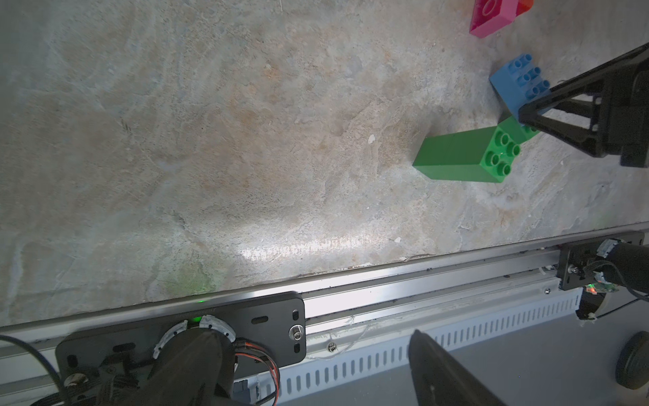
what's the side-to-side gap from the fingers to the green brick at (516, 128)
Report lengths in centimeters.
23.2 right
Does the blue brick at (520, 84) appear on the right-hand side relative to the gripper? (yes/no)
Yes
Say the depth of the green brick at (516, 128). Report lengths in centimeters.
26.0
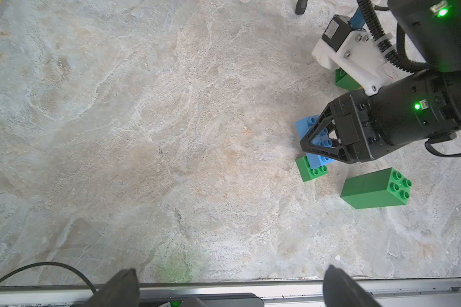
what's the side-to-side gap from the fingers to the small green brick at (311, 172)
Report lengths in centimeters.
10.9 right
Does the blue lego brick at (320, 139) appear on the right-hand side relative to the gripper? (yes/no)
Yes
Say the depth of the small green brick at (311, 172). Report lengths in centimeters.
31.2
